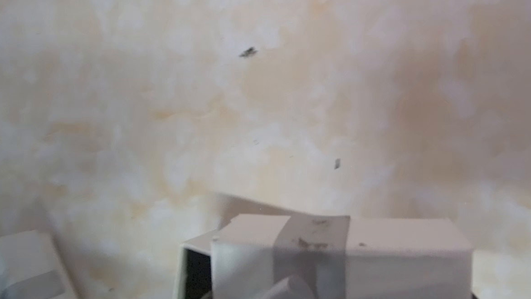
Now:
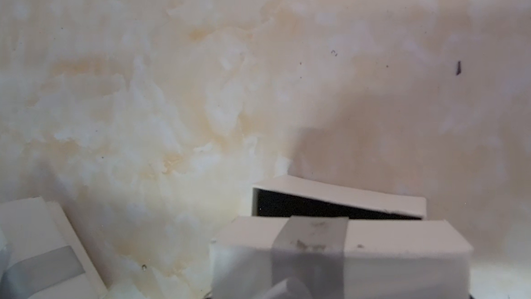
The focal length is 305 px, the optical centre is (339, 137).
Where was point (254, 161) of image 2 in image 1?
[196, 216]
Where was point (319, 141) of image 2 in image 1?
[242, 206]
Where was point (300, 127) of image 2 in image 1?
[230, 194]
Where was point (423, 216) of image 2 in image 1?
hidden
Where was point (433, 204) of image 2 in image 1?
hidden
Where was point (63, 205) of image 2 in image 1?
[52, 236]
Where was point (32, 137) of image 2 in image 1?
[32, 179]
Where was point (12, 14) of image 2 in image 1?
[23, 79]
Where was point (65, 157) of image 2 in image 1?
[56, 198]
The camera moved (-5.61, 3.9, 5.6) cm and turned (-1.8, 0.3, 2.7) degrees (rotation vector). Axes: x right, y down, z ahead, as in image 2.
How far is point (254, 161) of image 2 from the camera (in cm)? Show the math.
Same point in image 1: (196, 216)
Lens distortion: small
Without the rotation = (196, 216) rotated by (1.8, -0.3, -2.7) degrees = (199, 213)
Shift in x = 199 − 254 = -55 px
Pixels from centre = 199 − 339 = -140 px
Depth = (focal length × move right − pixels from centre × move ahead) ÷ shift = (305 × (-5.61) − (-140) × 5.6) ÷ (-55) = (-1711.05 − (-784)) ÷ (-55) = -927.05 ÷ (-55) = 16.9 cm
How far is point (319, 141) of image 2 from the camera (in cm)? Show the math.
Same point in image 1: (242, 206)
Lens distortion: small
Without the rotation = (242, 206) rotated by (1.8, -0.3, -2.7) degrees = (244, 201)
Shift in x = 244 − 319 = -75 px
Pixels from centre = 244 − 339 = -95 px
Depth = (focal length × move right − pixels from centre × move ahead) ÷ shift = (305 × (-5.61) − (-95) × 5.6) ÷ (-75) = (-1711.05 − (-532)) ÷ (-75) = -1179.05 ÷ (-75) = 15.7 cm
